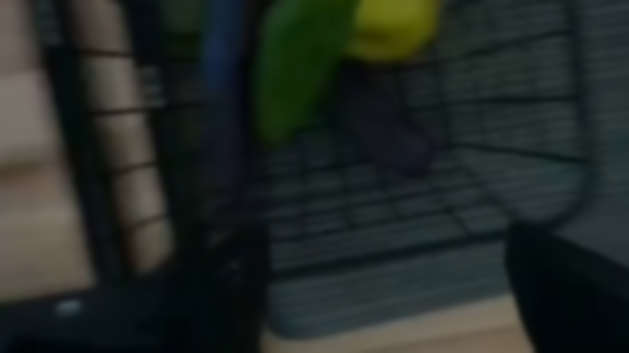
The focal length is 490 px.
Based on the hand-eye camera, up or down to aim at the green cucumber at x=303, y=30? Up.
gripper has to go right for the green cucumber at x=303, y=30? No.
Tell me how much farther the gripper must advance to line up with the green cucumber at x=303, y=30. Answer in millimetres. Around 134 mm.
